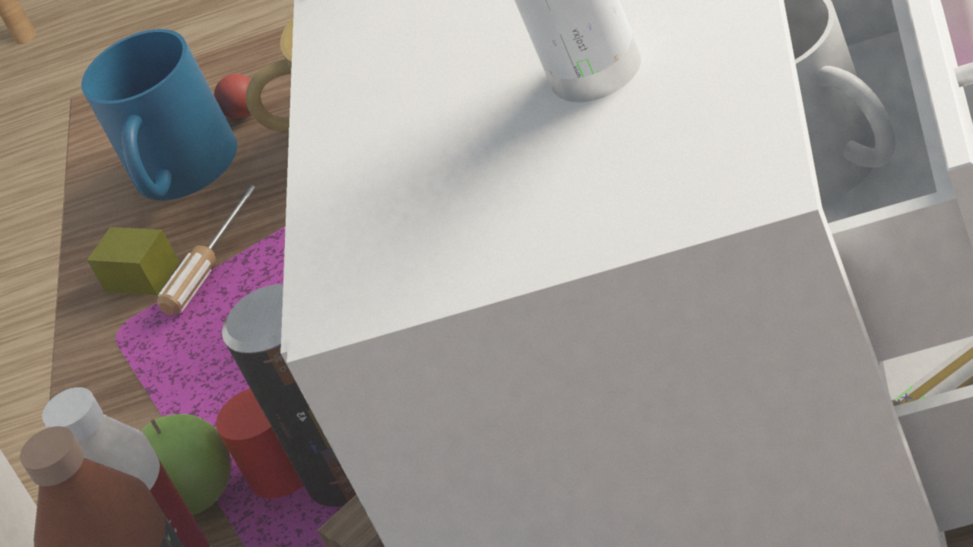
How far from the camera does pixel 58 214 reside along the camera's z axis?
3.27m

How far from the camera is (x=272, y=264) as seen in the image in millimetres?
1873

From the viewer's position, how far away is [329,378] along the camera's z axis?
4.499ft

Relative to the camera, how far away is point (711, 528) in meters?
1.44

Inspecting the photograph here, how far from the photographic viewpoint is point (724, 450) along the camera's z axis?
1408 mm

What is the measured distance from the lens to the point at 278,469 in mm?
1692

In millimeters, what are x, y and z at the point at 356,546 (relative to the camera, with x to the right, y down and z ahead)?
(-70, 147, 1583)

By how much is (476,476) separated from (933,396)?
0.743ft

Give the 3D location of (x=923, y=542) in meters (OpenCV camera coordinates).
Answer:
(0.215, 0.133, 1.452)

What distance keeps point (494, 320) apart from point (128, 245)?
591 mm

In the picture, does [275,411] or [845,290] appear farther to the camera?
[275,411]

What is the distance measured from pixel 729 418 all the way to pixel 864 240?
0.11 metres

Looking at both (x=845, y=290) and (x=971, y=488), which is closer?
(x=845, y=290)

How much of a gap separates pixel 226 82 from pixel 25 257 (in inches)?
50.76

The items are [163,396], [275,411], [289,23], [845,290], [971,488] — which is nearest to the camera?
[845,290]

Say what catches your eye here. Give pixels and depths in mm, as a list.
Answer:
- block (133,260): 1878 mm
- ball (232,96): 1987 mm

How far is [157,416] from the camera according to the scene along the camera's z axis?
180.0 cm

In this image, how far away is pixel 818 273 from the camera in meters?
1.34
